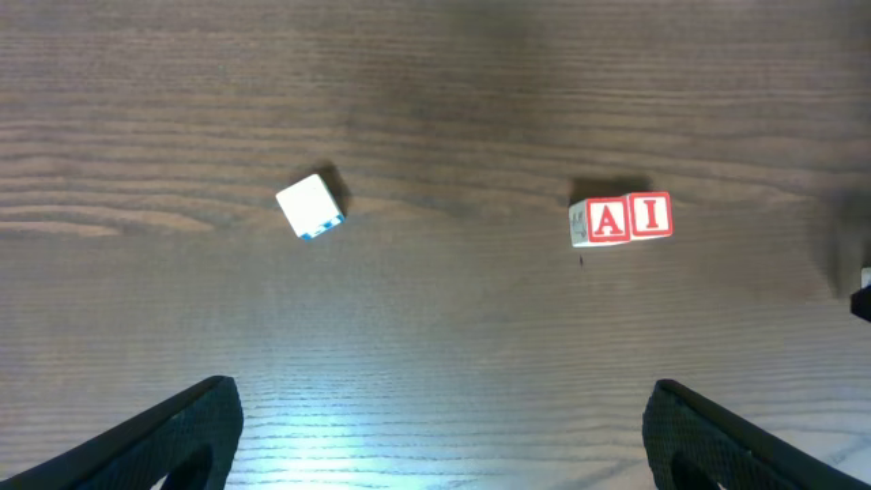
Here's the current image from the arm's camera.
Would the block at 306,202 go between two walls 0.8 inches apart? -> Nope.
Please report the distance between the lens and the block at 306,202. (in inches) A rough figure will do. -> 11 inches, roughly.
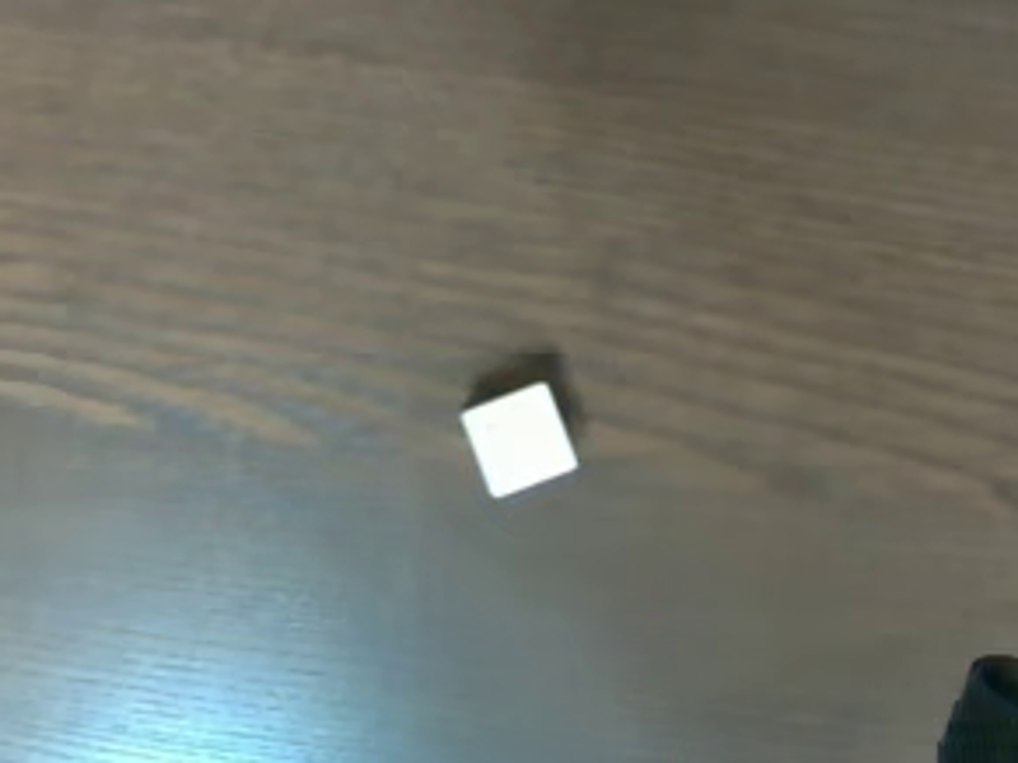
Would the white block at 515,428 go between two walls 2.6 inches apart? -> Yep.
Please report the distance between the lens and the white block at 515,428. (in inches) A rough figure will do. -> 15 inches, roughly.
